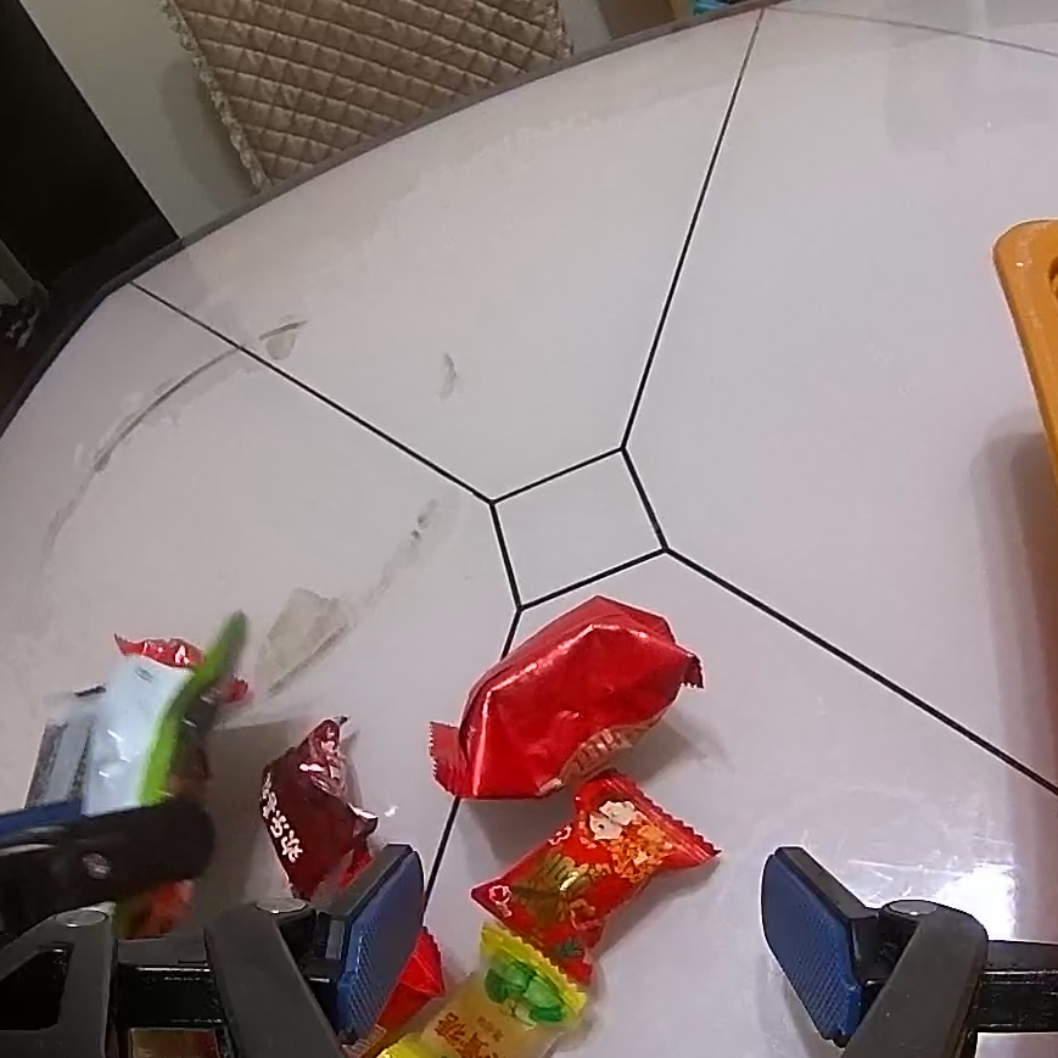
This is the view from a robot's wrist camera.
1. Can you estimate how wide the small red wrapper located at (603,670) actually is?
a. 3.3 centimeters b. 21.7 centimeters c. 11.6 centimeters d. 6.2 centimeters
a
2. Please report the distance between the lens and the yellow candy located at (481,1043).
a. 18.5 centimeters b. 39.2 centimeters
a
3. What's the physical length of the small red wrapper located at (603,670)?
a. 3.5 centimeters b. 6.2 centimeters c. 10.7 centimeters
b
